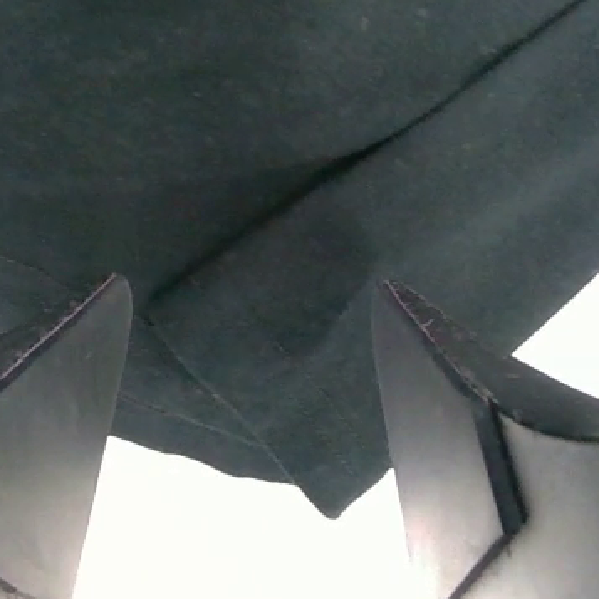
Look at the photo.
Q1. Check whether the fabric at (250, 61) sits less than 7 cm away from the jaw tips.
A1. yes

